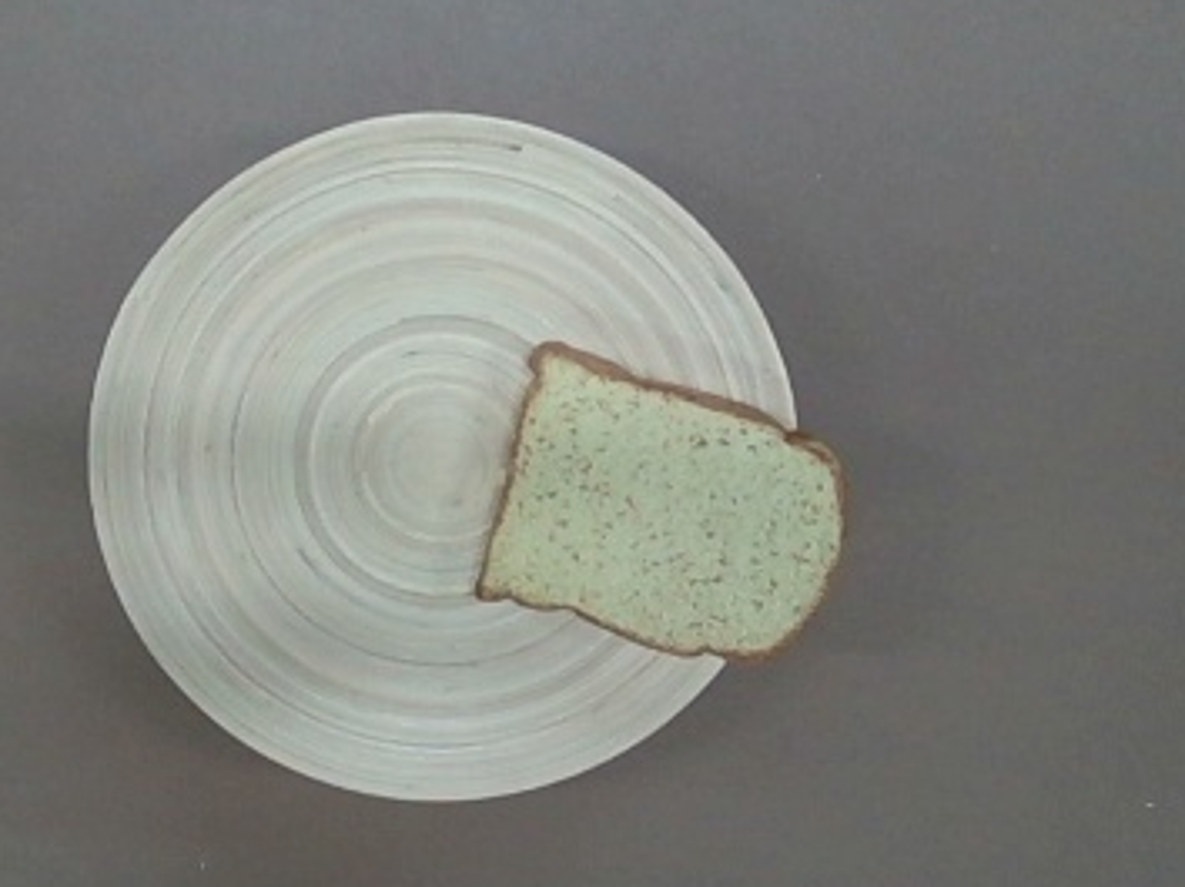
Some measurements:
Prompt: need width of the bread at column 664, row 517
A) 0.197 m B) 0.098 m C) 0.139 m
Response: C

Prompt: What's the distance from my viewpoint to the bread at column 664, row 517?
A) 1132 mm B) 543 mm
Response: B

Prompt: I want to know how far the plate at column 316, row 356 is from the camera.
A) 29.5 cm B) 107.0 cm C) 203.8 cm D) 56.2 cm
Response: D

